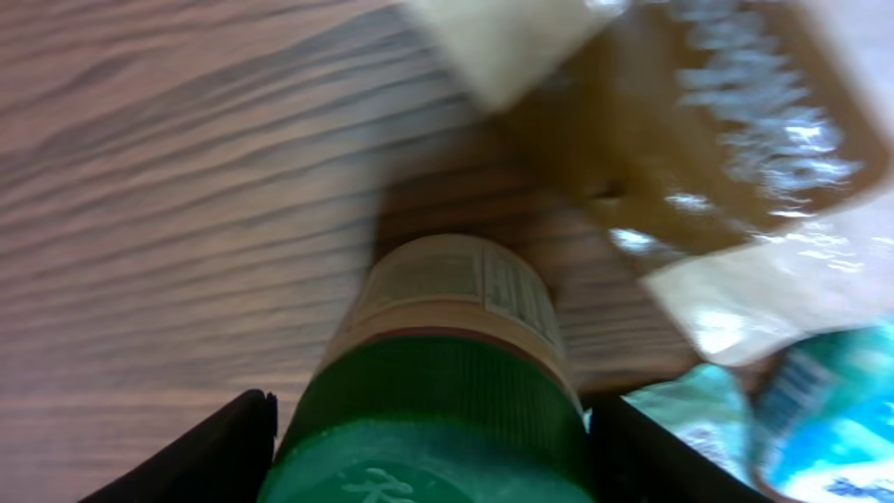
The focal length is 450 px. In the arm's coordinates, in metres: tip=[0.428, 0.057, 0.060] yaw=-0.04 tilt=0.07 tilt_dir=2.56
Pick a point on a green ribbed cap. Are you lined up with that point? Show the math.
Green ribbed cap: pixel (436, 424)
Where the gripper would land: (455, 278)
Gap right in the image ≈ 0.000 m
Gap up in the image ≈ 0.019 m, after correcting for the viewing angle (in raw pixels, the point is below the landing spot)
Image right, in the arm's axes = (cos(yaw), sin(yaw)) = (cos(-0.04), sin(-0.04)) = (0.999, -0.040)
Image up, in the arm's axes = (-sin(yaw), cos(yaw)) = (0.040, 0.999)
Move = gap right × image right + gap up × image up = 0.000 × (0.999, -0.040) + 0.019 × (0.040, 0.999) = (0.001, 0.019) m
Target = tip + move = (0.428, 0.057) + (0.001, 0.019) = (0.429, 0.076) m
Distance to move = √(0.001² + 0.019²) = 0.019 m
Lined up (within 0.02 m)? 0.019 < 0.02, so yes
